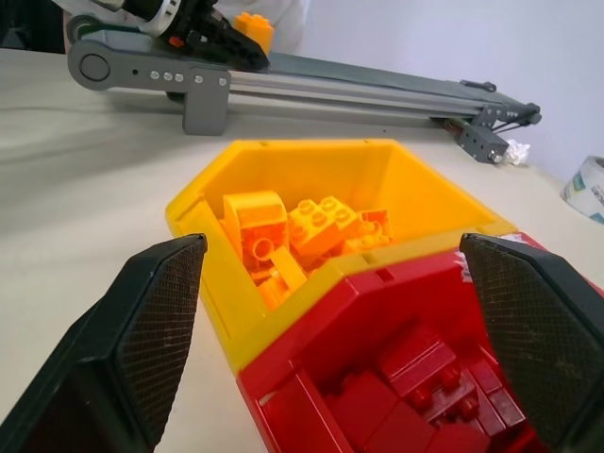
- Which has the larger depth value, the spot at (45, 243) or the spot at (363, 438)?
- the spot at (45, 243)
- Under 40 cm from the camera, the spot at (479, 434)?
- yes
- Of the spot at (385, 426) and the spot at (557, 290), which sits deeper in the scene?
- the spot at (385, 426)
